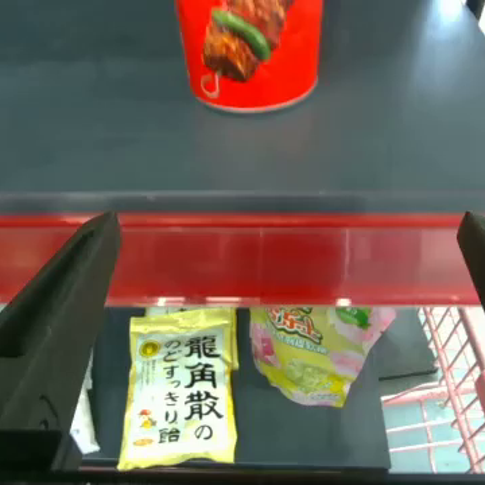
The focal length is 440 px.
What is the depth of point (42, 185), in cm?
16.2
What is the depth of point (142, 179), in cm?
16.2
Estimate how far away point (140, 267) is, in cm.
16.4
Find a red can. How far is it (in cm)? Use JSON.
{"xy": [249, 38], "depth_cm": 17.6}
